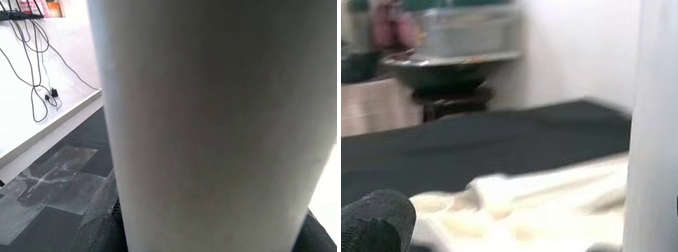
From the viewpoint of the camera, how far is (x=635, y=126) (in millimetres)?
131

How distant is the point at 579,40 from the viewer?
0.897 meters

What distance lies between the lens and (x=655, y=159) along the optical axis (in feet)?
0.403

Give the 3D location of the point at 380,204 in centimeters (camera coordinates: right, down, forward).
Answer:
(-2.5, 1.6, 8.4)

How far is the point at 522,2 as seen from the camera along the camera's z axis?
98.9 cm

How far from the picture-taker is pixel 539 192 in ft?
1.731

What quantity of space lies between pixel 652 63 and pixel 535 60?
869mm

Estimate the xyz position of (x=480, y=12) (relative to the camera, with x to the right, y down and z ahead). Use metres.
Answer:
(-0.064, -0.255, 0.989)

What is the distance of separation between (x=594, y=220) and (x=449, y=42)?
23.91 inches

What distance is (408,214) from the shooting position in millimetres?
92

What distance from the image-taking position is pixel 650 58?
0.124m

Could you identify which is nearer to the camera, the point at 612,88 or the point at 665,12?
the point at 665,12

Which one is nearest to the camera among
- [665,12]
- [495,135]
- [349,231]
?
[349,231]

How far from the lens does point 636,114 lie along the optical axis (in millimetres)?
130

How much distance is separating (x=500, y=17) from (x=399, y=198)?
941 millimetres

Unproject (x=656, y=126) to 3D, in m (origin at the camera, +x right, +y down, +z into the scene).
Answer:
(0.042, 0.000, 0.122)

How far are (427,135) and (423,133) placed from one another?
12 millimetres

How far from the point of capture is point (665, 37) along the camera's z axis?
0.392 feet

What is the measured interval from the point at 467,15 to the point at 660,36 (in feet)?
2.959

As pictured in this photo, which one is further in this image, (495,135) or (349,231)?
(495,135)

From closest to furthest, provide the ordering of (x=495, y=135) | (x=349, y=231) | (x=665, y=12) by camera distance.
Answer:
(x=349, y=231), (x=665, y=12), (x=495, y=135)

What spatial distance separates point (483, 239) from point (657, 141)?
0.383m
